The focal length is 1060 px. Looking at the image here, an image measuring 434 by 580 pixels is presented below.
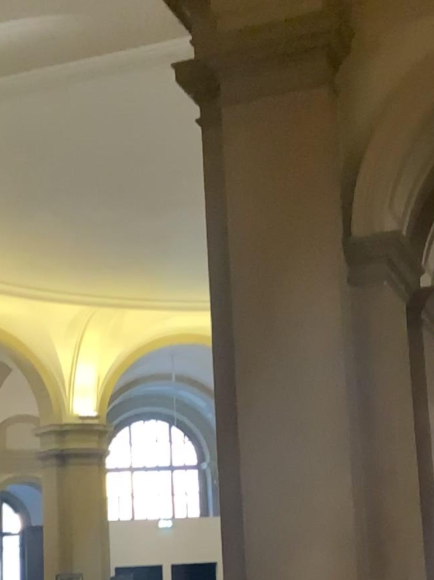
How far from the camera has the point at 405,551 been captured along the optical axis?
4.74 m

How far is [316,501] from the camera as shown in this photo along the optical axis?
15.5ft

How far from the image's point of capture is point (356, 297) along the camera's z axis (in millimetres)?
4954

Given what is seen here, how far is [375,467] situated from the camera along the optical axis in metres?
4.76

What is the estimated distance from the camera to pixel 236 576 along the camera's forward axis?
187 inches

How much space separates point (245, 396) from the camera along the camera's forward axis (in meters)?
4.94

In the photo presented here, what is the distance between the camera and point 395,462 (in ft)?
15.7
